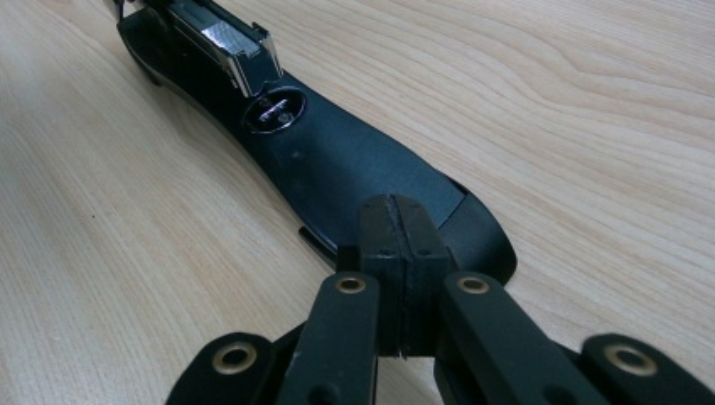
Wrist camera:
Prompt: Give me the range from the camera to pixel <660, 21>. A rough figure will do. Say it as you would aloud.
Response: eighteen centimetres

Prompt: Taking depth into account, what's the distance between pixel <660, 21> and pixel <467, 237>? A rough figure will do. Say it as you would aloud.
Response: sixteen centimetres

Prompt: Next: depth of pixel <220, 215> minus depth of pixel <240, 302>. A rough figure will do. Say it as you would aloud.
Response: two centimetres

